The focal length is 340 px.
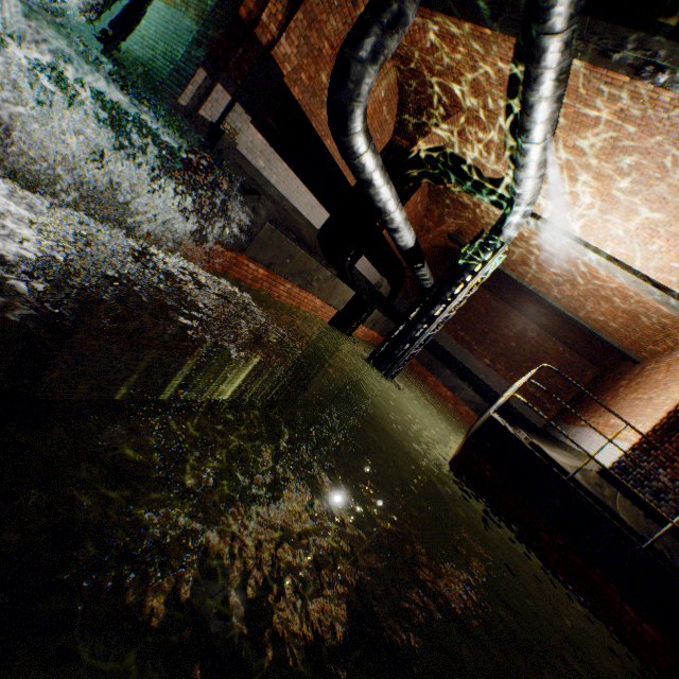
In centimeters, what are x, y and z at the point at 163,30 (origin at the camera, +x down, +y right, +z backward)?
(-691, -392, -758)

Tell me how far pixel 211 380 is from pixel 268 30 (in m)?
6.86

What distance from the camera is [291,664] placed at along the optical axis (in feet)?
17.6

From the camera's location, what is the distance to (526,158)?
644 centimetres

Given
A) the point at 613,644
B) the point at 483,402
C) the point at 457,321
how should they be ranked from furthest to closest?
1. the point at 457,321
2. the point at 483,402
3. the point at 613,644

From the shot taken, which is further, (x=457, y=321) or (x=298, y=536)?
(x=457, y=321)

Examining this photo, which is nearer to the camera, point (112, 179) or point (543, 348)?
point (112, 179)

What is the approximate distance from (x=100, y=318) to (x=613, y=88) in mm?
8031

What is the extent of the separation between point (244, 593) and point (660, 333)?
12365mm

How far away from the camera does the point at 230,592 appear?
568 cm

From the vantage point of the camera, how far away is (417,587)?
6.15m

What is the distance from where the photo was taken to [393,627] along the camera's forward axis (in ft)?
20.4

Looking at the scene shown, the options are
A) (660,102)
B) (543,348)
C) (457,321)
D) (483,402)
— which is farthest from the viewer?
(457,321)

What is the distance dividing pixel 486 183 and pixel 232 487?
32.6 ft

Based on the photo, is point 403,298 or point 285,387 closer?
point 285,387

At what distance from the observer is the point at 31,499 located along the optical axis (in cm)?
466

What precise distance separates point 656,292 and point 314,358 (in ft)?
28.3

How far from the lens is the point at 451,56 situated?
6613 millimetres

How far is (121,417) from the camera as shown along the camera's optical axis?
6.30 m

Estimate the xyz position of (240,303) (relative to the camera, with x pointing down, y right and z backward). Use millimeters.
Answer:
(-715, -1996, -6832)

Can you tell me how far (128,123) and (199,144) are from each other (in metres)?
1.35

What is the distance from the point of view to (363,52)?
4605 mm

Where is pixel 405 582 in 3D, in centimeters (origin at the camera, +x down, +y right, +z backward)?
(447, 122, -624)
